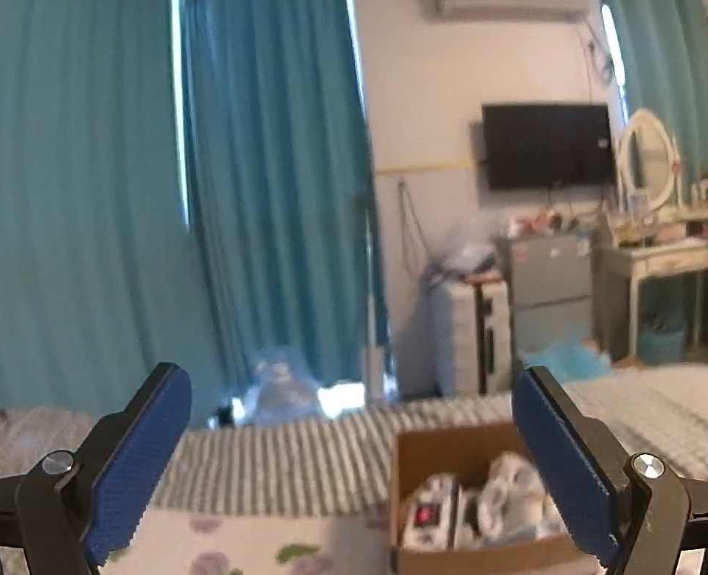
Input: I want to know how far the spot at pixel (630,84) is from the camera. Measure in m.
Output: Approx. 1.981 meters
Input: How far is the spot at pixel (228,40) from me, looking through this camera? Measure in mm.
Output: Approx. 2129 millimeters
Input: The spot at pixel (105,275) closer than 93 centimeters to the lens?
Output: No
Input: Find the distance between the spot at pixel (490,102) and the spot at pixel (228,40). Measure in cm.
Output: Approx. 143.6 centimeters
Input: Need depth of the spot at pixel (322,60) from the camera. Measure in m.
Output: Approx. 2.137 meters
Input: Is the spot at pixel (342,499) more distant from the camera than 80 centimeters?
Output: No
